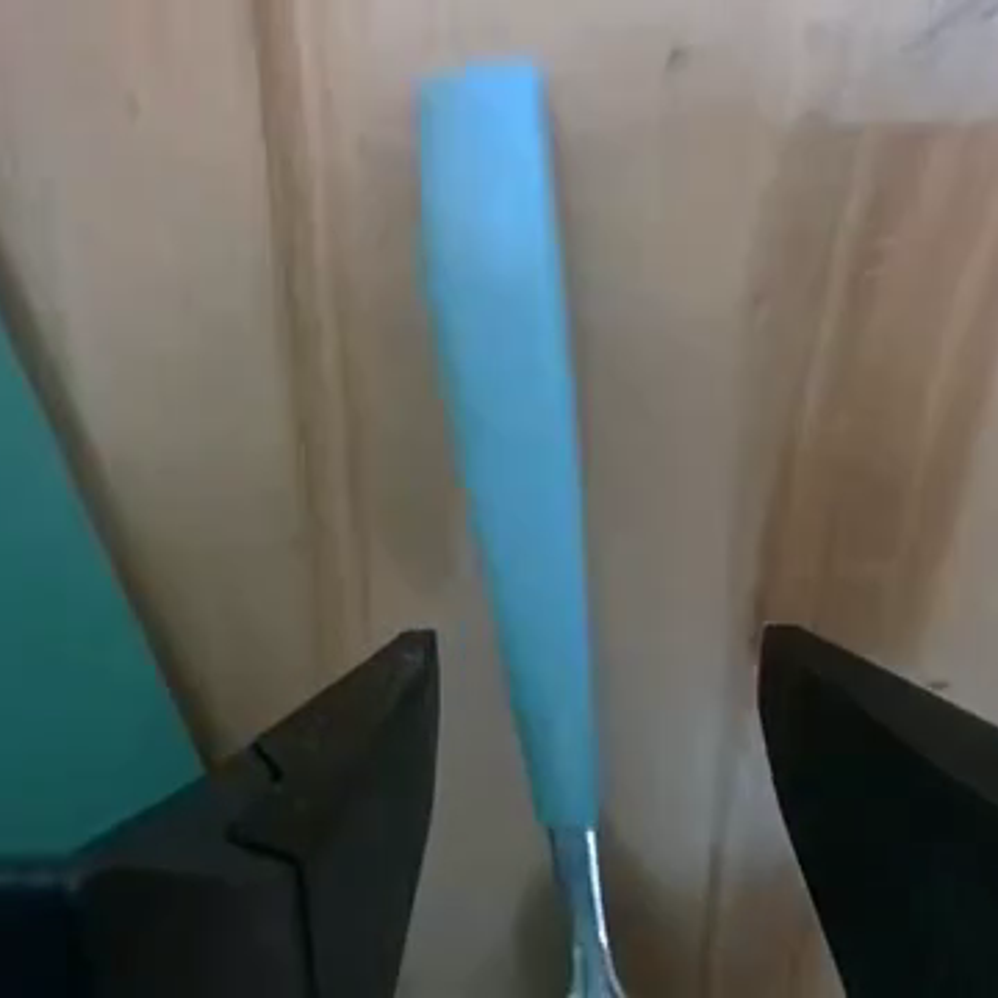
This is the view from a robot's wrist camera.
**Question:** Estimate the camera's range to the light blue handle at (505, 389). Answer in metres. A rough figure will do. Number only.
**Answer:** 0.10

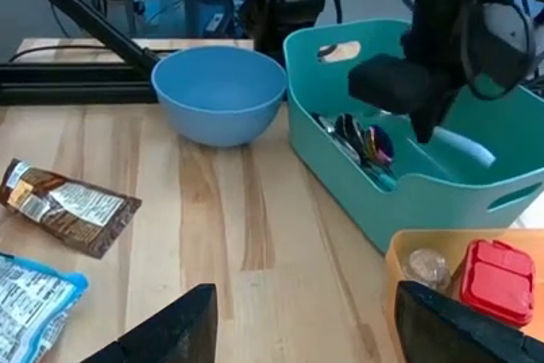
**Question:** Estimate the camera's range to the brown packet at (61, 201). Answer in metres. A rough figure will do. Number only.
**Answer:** 0.42

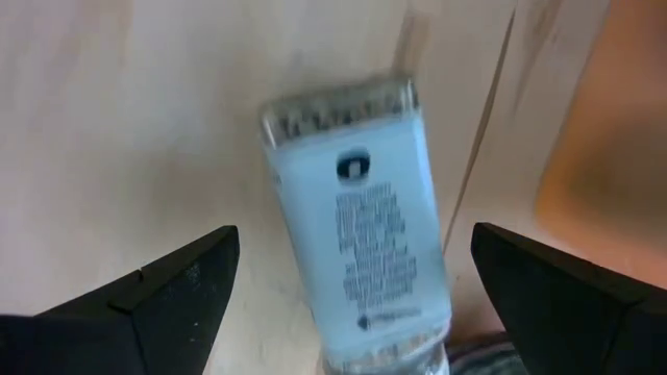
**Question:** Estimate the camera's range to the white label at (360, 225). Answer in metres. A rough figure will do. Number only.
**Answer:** 0.09

